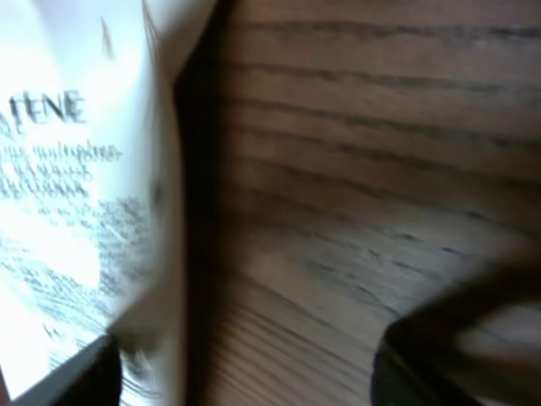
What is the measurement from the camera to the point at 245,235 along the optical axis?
107mm

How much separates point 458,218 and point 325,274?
0.032 meters

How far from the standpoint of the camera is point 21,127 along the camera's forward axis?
0.281ft

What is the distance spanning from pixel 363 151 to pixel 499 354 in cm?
4.6

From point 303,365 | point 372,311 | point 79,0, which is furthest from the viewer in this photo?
point 303,365

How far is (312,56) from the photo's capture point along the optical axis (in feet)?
0.261

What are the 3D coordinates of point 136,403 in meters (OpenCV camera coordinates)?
(-0.035, 0.053, 0.114)

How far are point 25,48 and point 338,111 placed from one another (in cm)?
5.8

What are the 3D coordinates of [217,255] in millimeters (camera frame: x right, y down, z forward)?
(-14, 14, 116)

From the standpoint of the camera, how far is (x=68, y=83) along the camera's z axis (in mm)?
77

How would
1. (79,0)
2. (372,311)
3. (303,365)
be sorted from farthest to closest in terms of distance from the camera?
1. (303,365)
2. (372,311)
3. (79,0)

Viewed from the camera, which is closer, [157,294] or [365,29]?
[365,29]

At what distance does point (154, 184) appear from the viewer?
0.085 meters

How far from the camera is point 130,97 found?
0.076m

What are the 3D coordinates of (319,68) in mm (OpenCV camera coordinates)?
(9, -24, 80)

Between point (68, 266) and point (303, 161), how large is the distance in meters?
0.058

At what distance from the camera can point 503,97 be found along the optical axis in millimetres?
66

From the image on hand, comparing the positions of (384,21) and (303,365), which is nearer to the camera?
(384,21)

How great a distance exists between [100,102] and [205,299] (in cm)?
6.9

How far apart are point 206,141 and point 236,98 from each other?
14 millimetres

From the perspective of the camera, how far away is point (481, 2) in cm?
6.3

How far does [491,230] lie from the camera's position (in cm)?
7.6

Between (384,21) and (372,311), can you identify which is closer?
(384,21)
